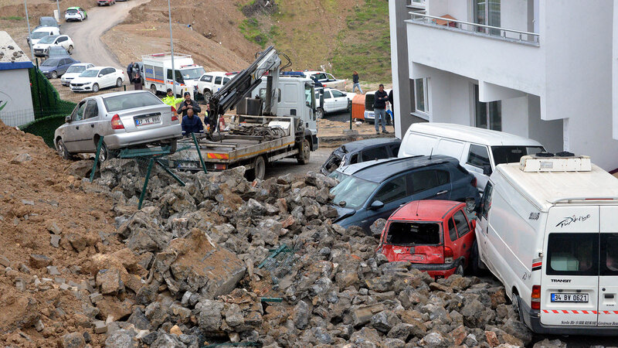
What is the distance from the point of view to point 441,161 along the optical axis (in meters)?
14.6

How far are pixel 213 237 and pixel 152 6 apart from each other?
191 feet

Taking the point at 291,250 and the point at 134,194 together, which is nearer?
the point at 291,250

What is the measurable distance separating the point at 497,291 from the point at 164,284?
492cm

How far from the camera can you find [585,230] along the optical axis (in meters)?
8.52

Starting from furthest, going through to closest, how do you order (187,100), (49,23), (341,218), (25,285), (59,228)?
(49,23), (187,100), (341,218), (59,228), (25,285)

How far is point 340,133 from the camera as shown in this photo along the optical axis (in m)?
28.6

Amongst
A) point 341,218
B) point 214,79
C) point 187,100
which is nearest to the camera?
point 341,218

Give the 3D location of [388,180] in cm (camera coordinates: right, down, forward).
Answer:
(155, 13, 1358)

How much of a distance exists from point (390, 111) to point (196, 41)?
102 feet

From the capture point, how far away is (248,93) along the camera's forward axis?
20.4 meters

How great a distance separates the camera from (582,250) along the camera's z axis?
8539 millimetres

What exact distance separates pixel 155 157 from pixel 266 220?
3062 mm

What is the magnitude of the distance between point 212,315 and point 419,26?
1458cm

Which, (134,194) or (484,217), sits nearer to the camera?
(484,217)

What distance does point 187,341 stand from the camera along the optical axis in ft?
27.0

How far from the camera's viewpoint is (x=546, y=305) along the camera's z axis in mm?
8641

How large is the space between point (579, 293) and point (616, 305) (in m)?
0.44

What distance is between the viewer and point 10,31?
57312 mm

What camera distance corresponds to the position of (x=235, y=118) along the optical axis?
2080 cm

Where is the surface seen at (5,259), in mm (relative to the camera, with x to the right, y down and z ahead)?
(-3999, 1123, 9188)

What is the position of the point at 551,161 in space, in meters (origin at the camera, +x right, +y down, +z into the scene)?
(3.52, -0.19, 10.16)

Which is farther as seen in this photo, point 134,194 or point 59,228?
point 134,194
